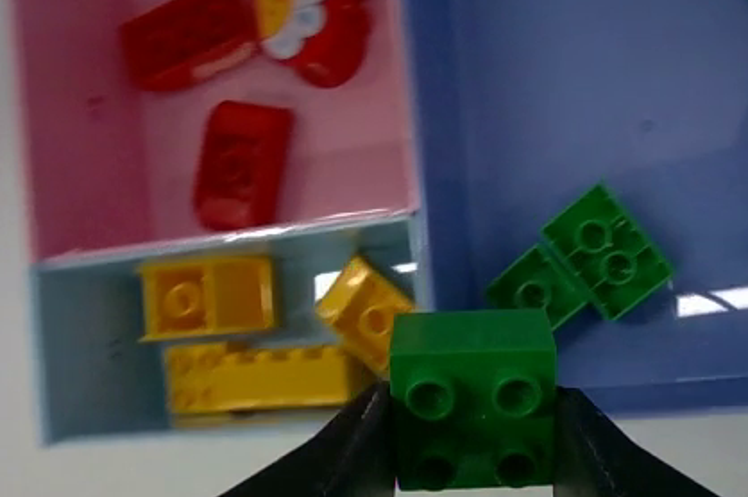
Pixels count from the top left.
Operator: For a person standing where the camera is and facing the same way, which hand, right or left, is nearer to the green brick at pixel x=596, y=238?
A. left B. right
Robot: B
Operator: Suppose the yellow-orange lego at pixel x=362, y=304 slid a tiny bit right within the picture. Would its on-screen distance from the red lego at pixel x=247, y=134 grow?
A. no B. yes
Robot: B
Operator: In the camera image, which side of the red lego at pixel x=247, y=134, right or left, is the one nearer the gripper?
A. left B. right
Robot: B
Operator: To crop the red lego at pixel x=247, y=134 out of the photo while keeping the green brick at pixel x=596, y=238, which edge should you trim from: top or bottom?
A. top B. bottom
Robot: A
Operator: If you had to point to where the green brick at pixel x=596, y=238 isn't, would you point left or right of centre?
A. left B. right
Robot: A
